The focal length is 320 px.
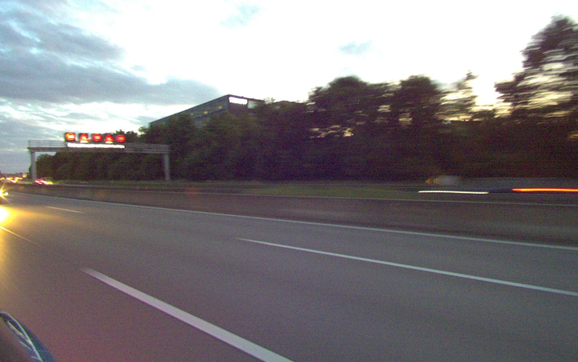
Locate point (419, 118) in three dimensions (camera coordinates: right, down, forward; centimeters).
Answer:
(1378, -648, 3423)

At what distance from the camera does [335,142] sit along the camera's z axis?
41507 millimetres

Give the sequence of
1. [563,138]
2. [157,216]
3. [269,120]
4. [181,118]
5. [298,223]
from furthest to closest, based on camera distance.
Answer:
[181,118]
[269,120]
[563,138]
[157,216]
[298,223]

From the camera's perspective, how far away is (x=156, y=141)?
73.2 m

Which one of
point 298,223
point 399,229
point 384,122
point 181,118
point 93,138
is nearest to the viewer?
point 399,229

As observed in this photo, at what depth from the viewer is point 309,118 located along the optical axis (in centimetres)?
4307

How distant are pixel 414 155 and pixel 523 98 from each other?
11.1 metres

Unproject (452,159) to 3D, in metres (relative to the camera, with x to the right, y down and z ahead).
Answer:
(17.25, -2.25, 34.30)

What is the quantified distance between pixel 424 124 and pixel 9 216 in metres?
34.7

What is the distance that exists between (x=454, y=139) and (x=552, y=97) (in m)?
9.98

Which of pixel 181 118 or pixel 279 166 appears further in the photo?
pixel 181 118

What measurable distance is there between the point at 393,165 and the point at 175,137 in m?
49.9

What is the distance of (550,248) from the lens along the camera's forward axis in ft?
21.8

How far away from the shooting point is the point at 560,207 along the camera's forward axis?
7470 mm

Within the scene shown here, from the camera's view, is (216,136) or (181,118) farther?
(181,118)

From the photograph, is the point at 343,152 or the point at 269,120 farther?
the point at 269,120

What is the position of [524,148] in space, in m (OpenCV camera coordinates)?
(21.97, -2.91, 30.35)

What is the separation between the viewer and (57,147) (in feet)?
162

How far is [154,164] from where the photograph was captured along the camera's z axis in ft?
239

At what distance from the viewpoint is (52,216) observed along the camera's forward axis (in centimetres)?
1425

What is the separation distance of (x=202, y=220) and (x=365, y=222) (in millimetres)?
5963

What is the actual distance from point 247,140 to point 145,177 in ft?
97.8

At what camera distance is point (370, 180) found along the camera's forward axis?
3767cm
